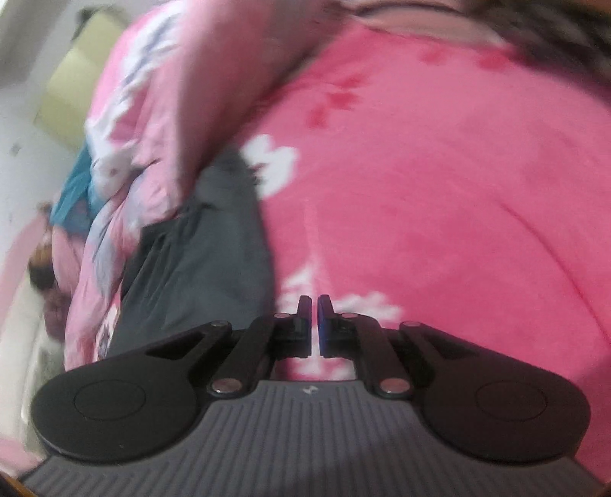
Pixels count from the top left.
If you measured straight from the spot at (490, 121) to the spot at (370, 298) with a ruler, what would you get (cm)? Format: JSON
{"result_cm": 15.7}
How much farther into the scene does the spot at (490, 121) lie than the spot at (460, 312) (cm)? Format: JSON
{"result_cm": 4.2}
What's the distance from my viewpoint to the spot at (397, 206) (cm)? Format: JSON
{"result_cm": 19.4}
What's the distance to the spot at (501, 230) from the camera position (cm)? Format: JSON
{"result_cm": 13.1}
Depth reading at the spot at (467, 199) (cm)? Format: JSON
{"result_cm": 15.6}
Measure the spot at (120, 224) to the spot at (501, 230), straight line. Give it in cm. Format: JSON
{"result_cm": 87.1}
